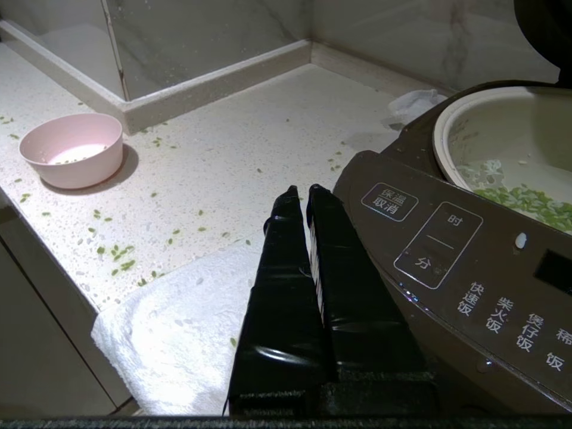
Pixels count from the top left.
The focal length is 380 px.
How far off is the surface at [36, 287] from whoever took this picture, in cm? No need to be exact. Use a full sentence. Looking through the camera, the surface at [36, 287] is about 58cm away.
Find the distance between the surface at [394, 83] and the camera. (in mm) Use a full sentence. The range from the camera to the surface at [394, 83] is 614mm.
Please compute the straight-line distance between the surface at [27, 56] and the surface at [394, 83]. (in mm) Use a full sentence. The distance from the surface at [27, 56] to the surface at [394, 83] is 645mm.
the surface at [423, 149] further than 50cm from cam Nope
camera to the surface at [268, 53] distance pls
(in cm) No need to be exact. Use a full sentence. Relative to the camera, the surface at [268, 53] sits at a depth of 64cm.
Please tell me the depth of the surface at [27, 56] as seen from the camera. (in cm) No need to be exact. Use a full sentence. The depth of the surface at [27, 56] is 67cm.
